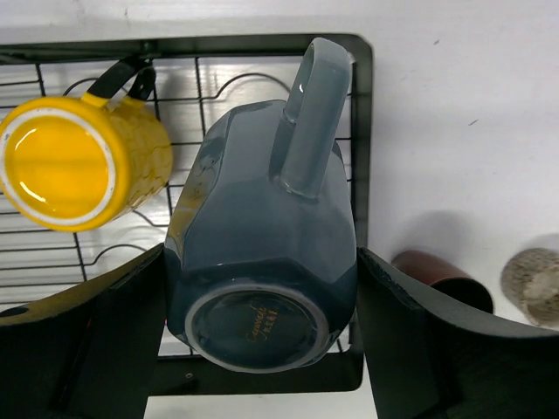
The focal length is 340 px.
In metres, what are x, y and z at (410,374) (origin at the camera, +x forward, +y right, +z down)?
(0.083, 0.032, 0.040)

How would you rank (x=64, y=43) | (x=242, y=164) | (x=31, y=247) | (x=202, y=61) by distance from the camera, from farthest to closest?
(x=31, y=247), (x=202, y=61), (x=64, y=43), (x=242, y=164)

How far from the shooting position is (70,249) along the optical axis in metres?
0.321

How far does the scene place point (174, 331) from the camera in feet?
0.374

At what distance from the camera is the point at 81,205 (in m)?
0.208

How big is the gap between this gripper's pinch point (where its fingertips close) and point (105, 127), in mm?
126

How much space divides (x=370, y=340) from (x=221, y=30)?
0.269 metres

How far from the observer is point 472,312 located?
0.080 meters

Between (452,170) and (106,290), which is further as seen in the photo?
(452,170)

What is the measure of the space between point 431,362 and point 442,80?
0.292m

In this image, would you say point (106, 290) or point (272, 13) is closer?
point (106, 290)

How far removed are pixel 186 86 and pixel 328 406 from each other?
37.2 cm

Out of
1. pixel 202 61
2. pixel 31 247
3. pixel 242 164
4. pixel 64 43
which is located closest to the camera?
pixel 242 164

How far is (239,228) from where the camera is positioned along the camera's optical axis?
10.4 cm

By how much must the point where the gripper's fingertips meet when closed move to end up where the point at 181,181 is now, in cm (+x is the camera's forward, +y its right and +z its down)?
(16.0, -8.2, -4.5)

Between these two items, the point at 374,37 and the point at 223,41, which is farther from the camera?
the point at 374,37

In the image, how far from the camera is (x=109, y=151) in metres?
0.199

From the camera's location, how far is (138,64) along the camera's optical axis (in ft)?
0.760

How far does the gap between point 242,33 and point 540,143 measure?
289mm

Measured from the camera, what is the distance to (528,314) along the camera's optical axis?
1.093 feet

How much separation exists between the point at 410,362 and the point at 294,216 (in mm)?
51

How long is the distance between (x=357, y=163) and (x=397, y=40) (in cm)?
11.3

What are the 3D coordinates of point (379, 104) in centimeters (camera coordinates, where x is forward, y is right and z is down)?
(30.3, 9.0, -9.5)

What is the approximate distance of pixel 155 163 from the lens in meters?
0.251

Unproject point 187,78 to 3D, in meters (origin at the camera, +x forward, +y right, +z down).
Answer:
(0.284, -0.076, -0.111)

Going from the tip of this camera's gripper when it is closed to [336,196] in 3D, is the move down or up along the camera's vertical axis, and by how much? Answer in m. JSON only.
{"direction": "up", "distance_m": 0.023}

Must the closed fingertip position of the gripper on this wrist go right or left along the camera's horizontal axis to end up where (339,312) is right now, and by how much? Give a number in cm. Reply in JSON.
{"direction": "right", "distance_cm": 2.5}
